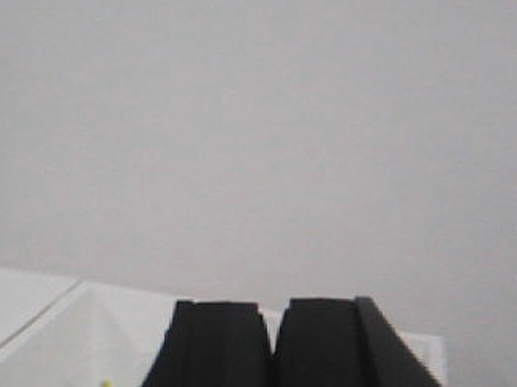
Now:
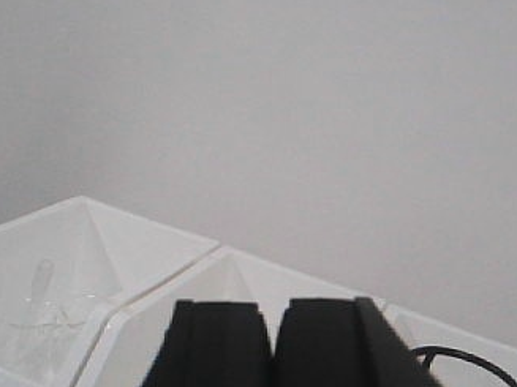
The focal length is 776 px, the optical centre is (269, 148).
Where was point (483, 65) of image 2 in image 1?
[307, 66]
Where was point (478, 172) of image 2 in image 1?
[318, 168]
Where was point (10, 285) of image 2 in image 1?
out of view
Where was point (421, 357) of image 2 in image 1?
hidden
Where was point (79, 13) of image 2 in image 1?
out of view
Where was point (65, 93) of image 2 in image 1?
out of view
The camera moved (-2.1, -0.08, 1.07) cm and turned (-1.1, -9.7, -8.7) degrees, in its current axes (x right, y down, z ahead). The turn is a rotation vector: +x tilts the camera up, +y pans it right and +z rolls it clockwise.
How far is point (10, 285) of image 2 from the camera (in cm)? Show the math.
Same point in image 1: out of view, so can't triangulate
Depth ~ 66.2 cm
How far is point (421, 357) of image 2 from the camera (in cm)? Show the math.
Same point in image 1: hidden, so can't triangulate
Depth ~ 57.7 cm
